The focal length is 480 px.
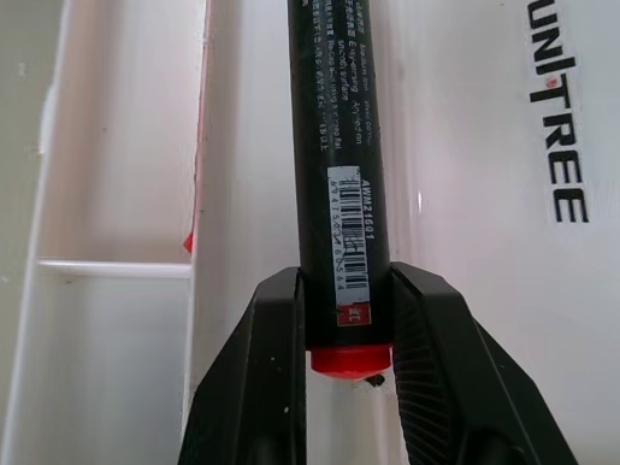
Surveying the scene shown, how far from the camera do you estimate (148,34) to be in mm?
166

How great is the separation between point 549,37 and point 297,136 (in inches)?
2.83

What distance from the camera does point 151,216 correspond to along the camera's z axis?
0.149 metres

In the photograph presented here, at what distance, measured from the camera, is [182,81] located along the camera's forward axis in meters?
0.162

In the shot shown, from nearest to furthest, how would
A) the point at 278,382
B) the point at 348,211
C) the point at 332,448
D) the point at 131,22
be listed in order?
1. the point at 278,382
2. the point at 348,211
3. the point at 332,448
4. the point at 131,22

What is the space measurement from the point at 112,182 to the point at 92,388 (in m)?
0.063

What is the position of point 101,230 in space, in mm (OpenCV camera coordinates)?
(-64, -1, 146)

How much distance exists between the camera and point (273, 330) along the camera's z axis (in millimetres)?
71

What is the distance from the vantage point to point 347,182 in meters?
0.092

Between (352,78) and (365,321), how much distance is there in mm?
48

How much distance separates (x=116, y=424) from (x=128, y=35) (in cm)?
12.7

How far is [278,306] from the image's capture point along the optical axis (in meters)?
0.075

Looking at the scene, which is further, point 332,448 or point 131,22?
point 131,22

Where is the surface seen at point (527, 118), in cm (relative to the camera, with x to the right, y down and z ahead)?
(5.5, -2.9, 12.0)

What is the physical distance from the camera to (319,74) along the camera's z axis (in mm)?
96

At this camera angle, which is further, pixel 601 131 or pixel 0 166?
pixel 0 166

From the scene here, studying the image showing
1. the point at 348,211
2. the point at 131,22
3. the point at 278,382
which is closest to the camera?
the point at 278,382

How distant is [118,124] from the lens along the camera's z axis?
156 millimetres

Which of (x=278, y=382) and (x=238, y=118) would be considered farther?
(x=238, y=118)

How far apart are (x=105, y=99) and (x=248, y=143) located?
5.7cm

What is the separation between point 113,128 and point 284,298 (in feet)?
0.355

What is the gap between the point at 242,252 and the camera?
13.3cm

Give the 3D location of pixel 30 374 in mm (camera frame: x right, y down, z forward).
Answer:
(-79, 40, 132)
